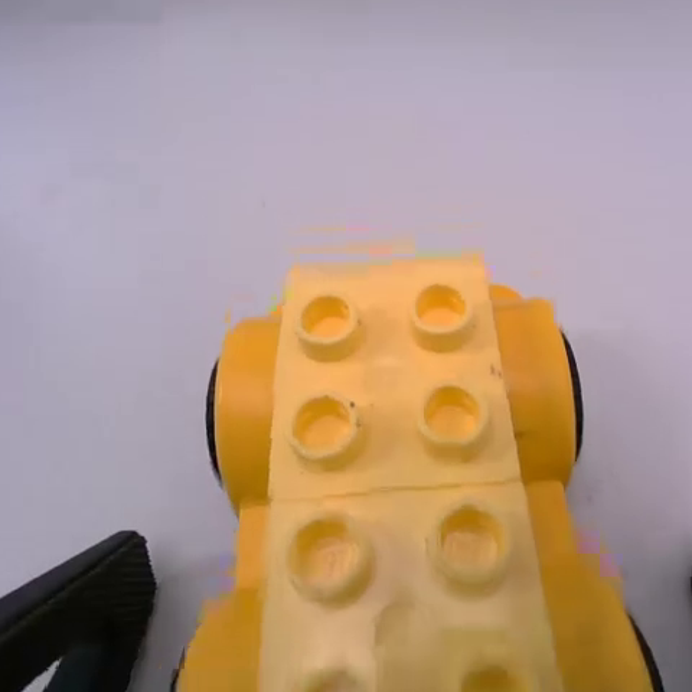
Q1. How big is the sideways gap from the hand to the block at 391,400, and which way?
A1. left 0.4cm

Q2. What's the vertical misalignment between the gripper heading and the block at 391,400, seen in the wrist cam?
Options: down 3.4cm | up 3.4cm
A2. up 3.4cm

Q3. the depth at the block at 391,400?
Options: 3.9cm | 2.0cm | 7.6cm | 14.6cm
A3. 7.6cm

